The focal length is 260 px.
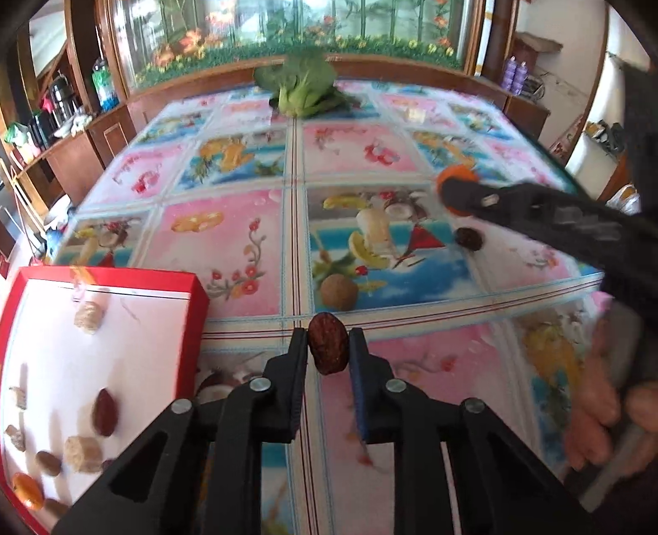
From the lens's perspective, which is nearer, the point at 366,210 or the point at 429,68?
the point at 366,210

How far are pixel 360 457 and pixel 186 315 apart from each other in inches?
4.78

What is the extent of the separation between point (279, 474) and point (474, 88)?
1599mm

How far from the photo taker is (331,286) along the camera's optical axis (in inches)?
6.06

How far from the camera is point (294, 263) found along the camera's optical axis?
18.3 cm

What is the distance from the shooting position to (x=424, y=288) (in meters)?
0.173

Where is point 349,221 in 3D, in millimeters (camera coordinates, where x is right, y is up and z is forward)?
(16, 38, 208)

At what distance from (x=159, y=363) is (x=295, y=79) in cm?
36.7

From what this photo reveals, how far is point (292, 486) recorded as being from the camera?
98 millimetres

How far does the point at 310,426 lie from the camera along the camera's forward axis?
120 mm

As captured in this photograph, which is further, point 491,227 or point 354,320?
point 491,227

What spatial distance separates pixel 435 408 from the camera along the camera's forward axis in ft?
0.221

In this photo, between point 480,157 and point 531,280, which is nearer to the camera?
point 531,280

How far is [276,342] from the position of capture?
14.9 cm

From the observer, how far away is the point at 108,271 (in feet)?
0.451

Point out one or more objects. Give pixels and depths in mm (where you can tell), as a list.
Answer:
- dark red date (327, 344): 111 mm
- small orange fruit (29, 490)
- red box (193, 289): 136 mm

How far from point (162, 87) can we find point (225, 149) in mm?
1069

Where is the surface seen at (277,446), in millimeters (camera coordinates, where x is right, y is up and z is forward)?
(-27, -95, 112)
